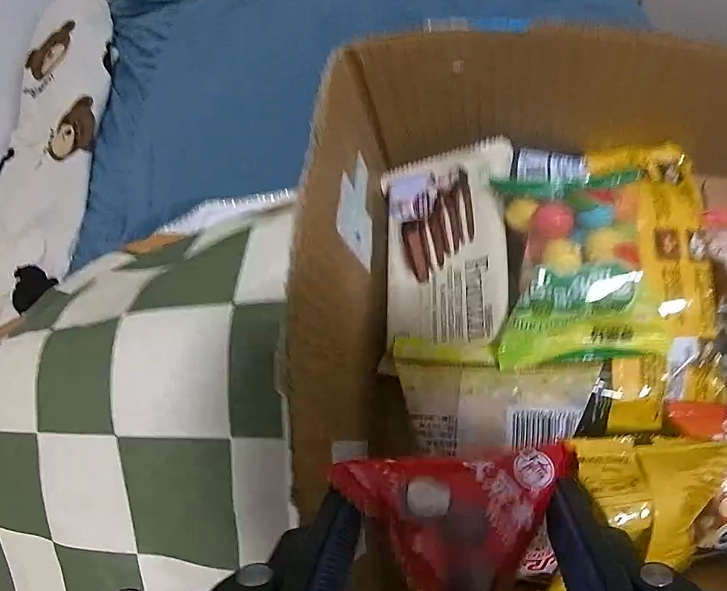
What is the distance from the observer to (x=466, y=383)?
17.8cm

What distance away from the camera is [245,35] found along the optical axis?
0.894m

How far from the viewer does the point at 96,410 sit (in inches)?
9.42

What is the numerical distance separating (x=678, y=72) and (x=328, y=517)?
0.233 meters

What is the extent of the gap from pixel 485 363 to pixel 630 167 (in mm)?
138

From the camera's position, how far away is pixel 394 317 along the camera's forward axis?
21.5cm

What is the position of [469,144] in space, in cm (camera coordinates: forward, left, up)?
(23.6, -5.4, 8.4)

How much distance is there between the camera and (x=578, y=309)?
161mm

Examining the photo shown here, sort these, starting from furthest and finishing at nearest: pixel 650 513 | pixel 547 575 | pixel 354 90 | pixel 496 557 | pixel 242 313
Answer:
1. pixel 242 313
2. pixel 354 90
3. pixel 547 575
4. pixel 650 513
5. pixel 496 557

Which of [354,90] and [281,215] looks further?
[281,215]

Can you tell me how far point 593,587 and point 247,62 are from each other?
1.011m

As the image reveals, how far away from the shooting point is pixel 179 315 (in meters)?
0.251

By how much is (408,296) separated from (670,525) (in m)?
0.152

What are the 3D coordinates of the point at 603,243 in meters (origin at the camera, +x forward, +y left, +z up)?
(0.163, -0.094, 0.024)

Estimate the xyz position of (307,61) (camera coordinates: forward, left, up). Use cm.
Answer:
(82.3, 12.9, 46.6)

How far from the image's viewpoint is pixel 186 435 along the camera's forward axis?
230 mm

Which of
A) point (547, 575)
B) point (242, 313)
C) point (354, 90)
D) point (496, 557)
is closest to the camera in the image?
point (496, 557)

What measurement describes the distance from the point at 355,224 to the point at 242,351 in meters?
0.090

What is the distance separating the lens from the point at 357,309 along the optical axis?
0.685ft

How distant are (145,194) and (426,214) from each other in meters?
0.755

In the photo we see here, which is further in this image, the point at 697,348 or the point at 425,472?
the point at 697,348

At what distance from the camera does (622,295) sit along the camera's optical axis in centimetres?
15.4

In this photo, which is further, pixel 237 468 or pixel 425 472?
pixel 237 468
